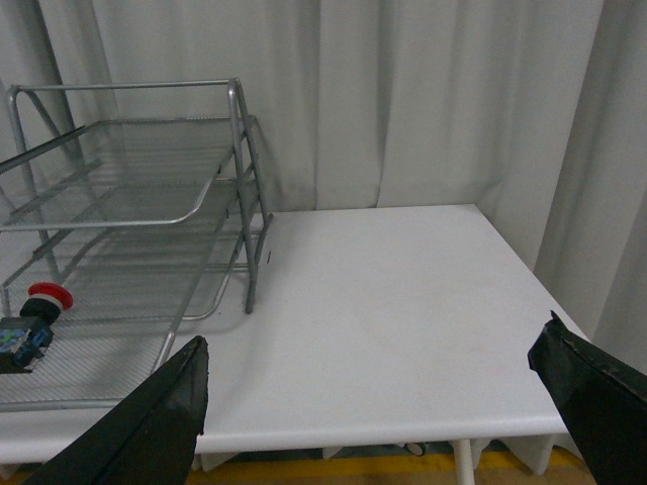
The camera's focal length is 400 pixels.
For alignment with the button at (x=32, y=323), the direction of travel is left.
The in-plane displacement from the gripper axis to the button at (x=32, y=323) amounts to 30 centimetres left and 19 centimetres down.
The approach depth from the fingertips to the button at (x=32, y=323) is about 23 centimetres.
